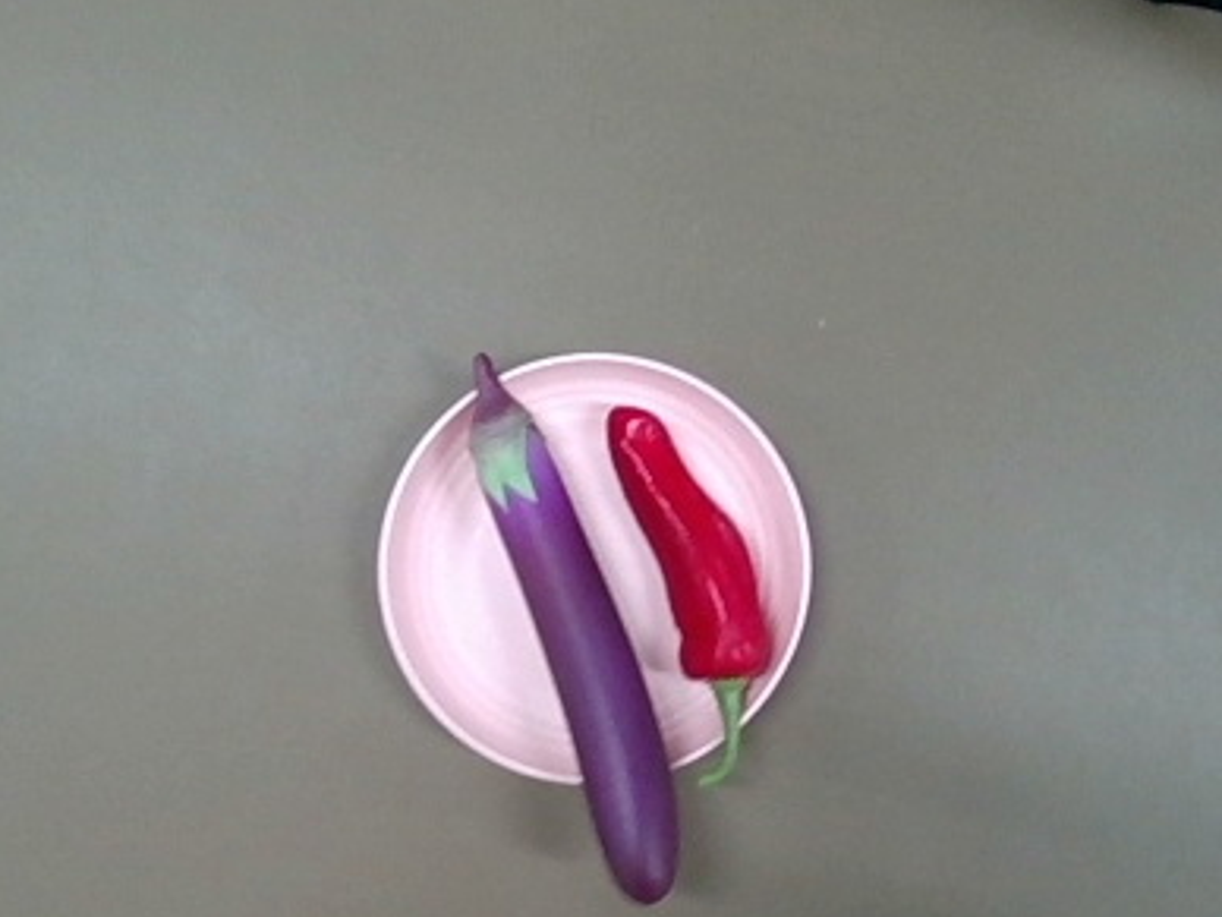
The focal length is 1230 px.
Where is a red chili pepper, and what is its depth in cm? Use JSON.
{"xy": [700, 546], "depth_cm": 54.4}
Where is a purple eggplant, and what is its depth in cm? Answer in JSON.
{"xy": [625, 767], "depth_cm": 52.4}
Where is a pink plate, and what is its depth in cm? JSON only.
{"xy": [464, 638], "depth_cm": 58.5}
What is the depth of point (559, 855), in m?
0.597
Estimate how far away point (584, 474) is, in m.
0.579
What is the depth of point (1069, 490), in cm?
57.9
